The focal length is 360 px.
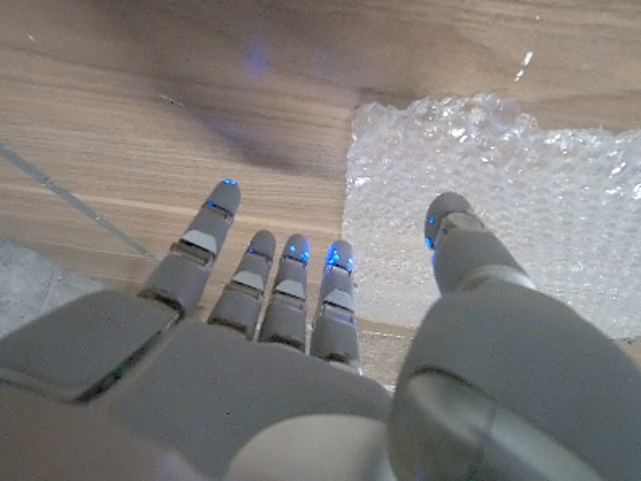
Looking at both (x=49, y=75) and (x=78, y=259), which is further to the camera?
(x=78, y=259)

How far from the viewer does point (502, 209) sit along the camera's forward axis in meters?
0.23

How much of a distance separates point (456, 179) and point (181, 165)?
0.17 m

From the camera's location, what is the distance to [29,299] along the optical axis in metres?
0.57

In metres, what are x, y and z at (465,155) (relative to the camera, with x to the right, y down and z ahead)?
(0.076, -0.040, 0.191)

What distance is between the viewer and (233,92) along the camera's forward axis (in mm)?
174

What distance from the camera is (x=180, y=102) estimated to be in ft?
0.61

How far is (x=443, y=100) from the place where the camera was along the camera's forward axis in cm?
16.1

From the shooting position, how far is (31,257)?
0.56m

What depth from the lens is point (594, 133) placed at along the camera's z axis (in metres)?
0.16

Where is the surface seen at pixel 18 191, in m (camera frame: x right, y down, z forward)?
(-0.279, -0.041, 0.329)

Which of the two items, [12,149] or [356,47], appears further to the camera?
[12,149]

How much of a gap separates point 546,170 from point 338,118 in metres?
0.11

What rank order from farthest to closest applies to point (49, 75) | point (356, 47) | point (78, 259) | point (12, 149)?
point (78, 259)
point (12, 149)
point (49, 75)
point (356, 47)

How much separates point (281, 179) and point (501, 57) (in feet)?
0.46

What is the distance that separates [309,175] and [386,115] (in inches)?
2.91

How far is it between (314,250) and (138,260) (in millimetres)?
293

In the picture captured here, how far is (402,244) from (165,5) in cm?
22.9

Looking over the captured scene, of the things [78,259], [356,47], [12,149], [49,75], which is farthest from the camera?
[78,259]

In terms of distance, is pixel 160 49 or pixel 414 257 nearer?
pixel 160 49

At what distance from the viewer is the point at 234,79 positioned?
167 mm

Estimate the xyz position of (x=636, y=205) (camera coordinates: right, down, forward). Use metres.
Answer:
(0.180, -0.018, 0.208)

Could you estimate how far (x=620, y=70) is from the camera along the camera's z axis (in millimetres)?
136
